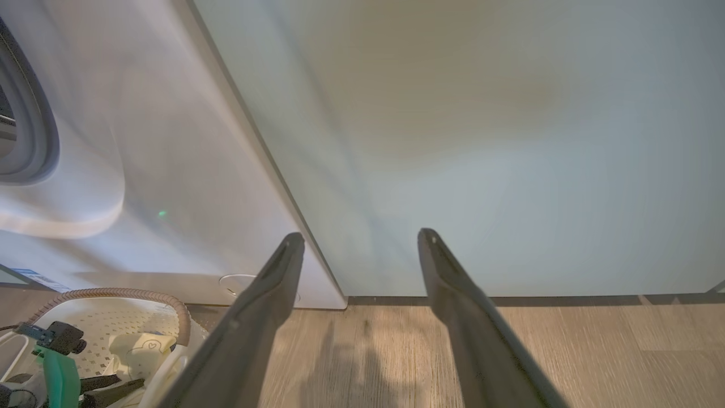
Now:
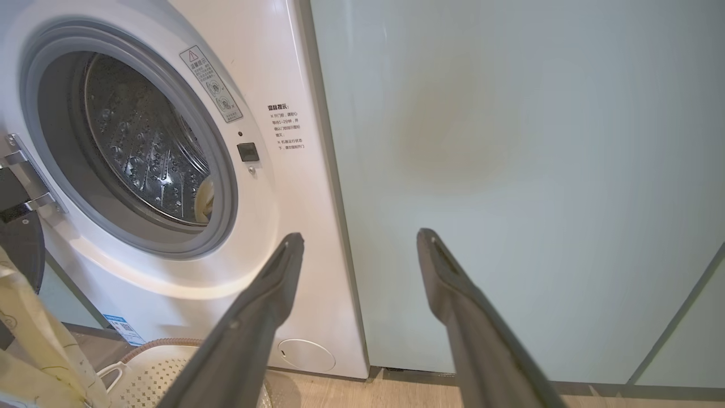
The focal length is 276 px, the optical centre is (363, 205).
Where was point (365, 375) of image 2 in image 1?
[342, 306]
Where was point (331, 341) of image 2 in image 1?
hidden
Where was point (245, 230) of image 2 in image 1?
[62, 112]
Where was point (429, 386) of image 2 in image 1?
[426, 309]
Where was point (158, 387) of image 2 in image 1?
[93, 344]
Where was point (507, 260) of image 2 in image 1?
[588, 92]
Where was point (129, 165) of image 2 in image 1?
out of view
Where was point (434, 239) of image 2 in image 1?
on the gripper
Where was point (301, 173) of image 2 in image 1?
out of view
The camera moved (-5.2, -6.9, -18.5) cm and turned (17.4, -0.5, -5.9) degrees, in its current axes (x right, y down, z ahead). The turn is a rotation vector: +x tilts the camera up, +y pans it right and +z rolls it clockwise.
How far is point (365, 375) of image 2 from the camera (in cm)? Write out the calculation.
Match in image 1: (342, 306)
Lens distortion: small
Corrected for the turn = (342, 306) rotated by (-17.4, 0.5, 5.9) degrees = (324, 413)
Shift in x = 324 - 365 = -41 px
Pixels from centre = 324 - 363 = -39 px
Depth = (focal length * move right - pixels from centre * move ahead) / shift = (276 * (-5.2) - (-39) * (-18.5)) / (-41) = (-1435.2 - 721.5) / (-41) = -2156.7 / (-41) = 52.6 cm
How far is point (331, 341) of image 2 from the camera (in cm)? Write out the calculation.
Match in image 1: hidden, so can't triangulate
Depth ~ 48.3 cm
